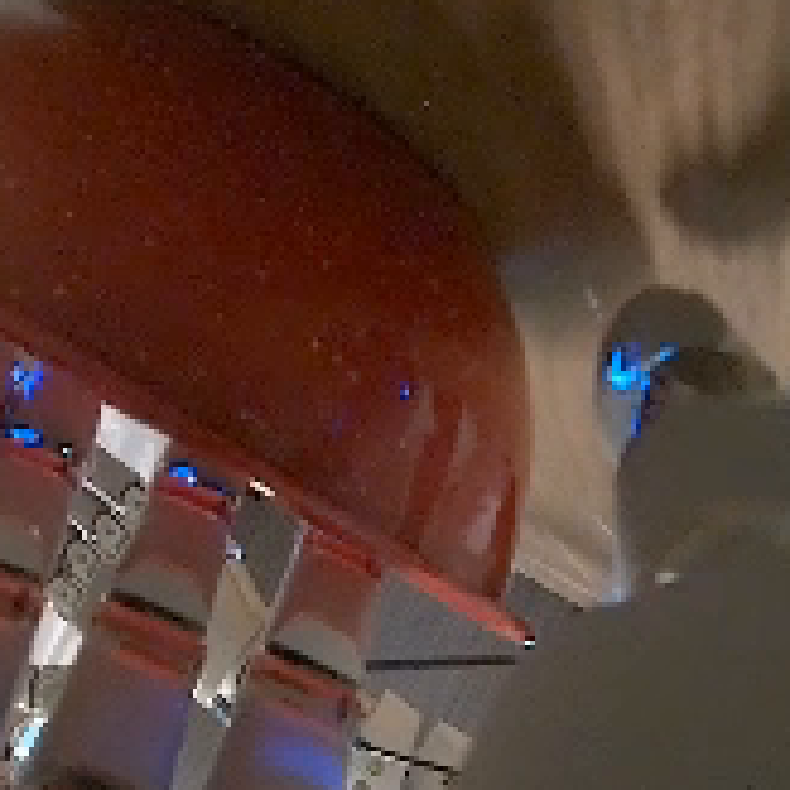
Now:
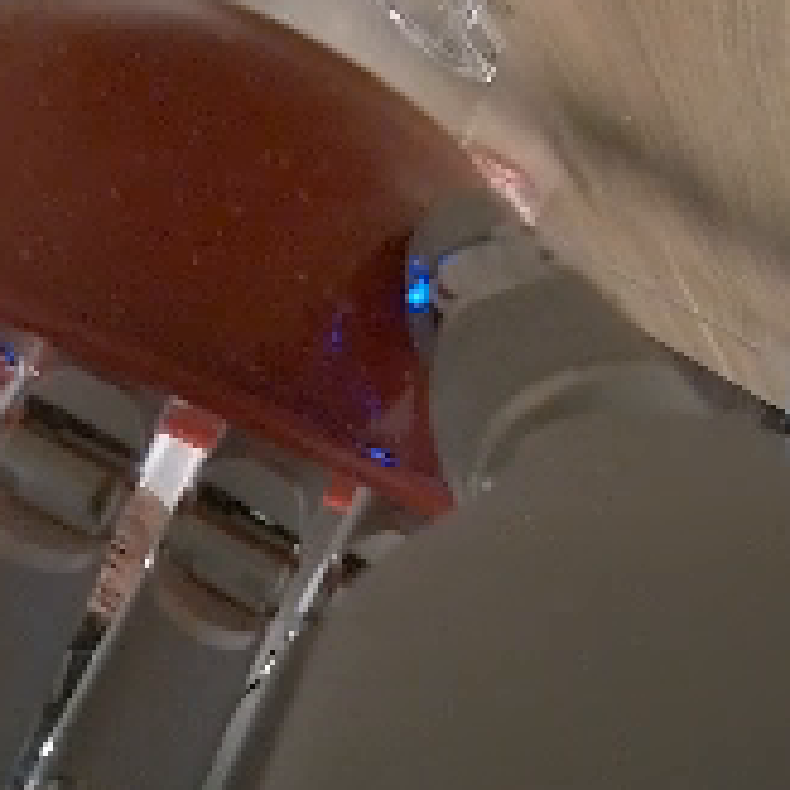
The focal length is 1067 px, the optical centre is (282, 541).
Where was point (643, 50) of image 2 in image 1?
hidden
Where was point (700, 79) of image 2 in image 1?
hidden
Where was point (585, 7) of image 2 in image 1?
hidden
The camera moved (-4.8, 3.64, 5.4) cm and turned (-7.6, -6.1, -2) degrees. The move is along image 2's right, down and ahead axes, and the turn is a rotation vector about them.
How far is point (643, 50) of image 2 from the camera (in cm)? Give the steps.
Match in image 1: hidden, so can't triangulate
Depth ≈ 37.1 cm
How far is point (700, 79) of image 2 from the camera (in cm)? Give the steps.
Match in image 1: hidden, so can't triangulate
Depth ≈ 36.7 cm
